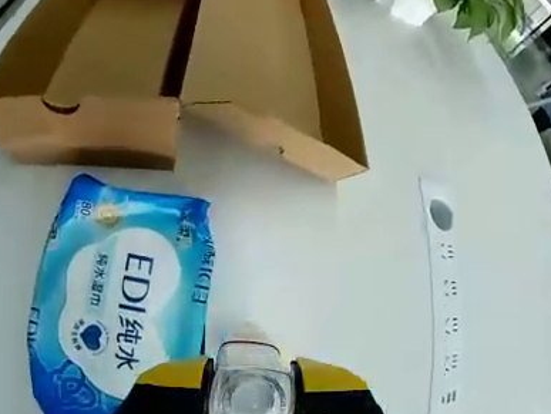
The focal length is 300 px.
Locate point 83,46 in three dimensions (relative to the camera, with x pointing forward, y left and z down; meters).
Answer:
(0.250, 0.209, -0.184)

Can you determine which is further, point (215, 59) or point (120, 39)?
point (120, 39)

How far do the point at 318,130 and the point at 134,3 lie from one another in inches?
11.48

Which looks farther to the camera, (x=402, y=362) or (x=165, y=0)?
(x=165, y=0)

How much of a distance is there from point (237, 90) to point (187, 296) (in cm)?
14.6

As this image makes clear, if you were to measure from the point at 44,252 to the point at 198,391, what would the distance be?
0.159 meters

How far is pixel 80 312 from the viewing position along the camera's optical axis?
5.79 inches

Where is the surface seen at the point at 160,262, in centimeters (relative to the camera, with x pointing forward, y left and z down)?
(17.8, 7.3, 3.5)

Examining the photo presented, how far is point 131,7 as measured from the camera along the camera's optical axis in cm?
28.9

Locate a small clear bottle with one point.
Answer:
(252, 401)

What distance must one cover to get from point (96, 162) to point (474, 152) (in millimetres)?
505

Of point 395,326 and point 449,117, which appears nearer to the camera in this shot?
point 395,326

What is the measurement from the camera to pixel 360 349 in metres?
0.237

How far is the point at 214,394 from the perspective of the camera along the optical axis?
0.084 metres

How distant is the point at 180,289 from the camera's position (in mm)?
176

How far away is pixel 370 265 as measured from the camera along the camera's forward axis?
0.878ft

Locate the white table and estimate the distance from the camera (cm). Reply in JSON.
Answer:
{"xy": [385, 236], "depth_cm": 28.4}

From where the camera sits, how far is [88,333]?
145 millimetres

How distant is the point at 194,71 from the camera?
171 mm
